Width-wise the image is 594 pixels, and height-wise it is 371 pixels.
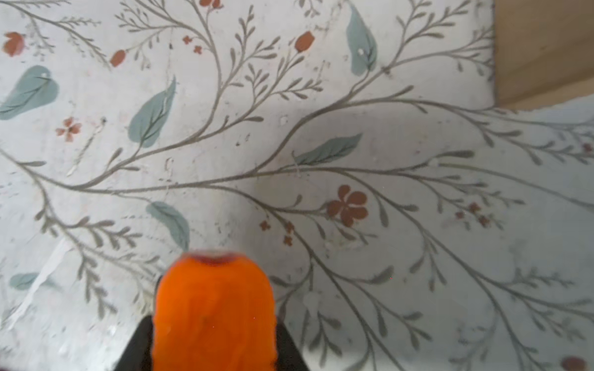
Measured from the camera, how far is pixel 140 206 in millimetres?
133

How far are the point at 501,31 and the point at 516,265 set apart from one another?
88 mm

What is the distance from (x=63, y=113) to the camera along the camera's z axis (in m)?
0.128

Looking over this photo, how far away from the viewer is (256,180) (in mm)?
142

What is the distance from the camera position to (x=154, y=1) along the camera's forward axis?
0.446 ft

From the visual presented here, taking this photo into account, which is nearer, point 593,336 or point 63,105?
point 63,105

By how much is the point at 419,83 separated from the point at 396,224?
0.057 metres

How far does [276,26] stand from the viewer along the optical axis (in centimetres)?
14.5

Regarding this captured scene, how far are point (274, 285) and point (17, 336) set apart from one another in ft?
0.363

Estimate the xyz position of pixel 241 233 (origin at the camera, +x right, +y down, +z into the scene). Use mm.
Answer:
(-24, 18, 140)

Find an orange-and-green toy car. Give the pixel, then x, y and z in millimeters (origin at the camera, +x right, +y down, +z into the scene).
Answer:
(213,344), at (-17, 29, 67)

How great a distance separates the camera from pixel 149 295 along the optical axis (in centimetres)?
13.3

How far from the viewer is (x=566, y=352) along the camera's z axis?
0.524 ft

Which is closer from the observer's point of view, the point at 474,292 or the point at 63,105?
the point at 63,105

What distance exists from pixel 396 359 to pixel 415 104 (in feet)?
0.312

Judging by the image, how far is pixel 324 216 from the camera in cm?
14.7

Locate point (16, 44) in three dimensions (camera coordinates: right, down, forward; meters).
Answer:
(-0.130, -0.061, 0.124)
